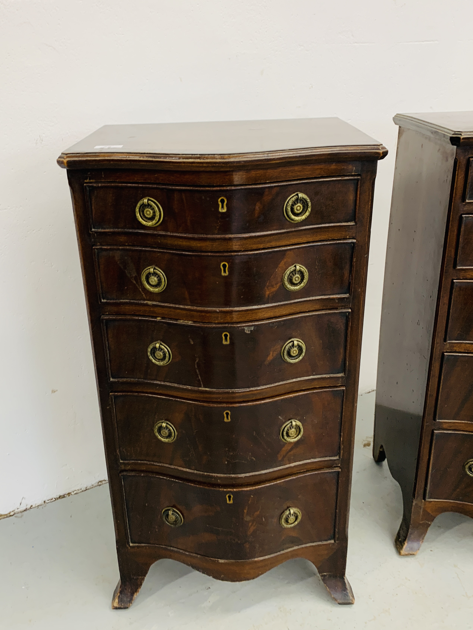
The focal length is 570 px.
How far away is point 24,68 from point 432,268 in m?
1.31

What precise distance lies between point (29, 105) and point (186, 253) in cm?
83

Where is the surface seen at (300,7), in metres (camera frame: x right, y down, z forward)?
(0.22, -1.03, 1.92)

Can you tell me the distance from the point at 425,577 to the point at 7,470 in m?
1.45

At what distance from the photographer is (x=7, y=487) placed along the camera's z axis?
81.0 inches

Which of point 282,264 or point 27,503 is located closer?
point 282,264

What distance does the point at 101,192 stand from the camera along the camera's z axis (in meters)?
1.26

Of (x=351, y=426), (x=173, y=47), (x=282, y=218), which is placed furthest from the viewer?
(x=173, y=47)

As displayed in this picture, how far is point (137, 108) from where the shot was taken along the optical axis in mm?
1834

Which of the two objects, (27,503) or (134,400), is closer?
(134,400)

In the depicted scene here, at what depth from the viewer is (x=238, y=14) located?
6.05 ft

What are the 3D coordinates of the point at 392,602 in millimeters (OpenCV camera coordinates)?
(456, 841, 1692)

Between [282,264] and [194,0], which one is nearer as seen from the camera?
[282,264]

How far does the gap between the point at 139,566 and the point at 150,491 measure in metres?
0.28

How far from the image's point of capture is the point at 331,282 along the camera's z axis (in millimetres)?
1368

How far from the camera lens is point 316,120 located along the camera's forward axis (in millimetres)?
1726

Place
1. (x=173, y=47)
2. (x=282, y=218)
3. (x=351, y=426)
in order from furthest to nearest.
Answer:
(x=173, y=47), (x=351, y=426), (x=282, y=218)

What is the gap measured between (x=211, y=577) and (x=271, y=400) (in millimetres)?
705

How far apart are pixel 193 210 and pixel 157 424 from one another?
1.88 ft

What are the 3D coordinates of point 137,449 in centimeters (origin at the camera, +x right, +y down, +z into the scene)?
(-26, 36, 152)

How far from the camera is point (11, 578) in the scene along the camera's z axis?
1.80 metres

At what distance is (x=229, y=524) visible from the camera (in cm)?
153

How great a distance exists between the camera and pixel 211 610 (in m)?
1.68
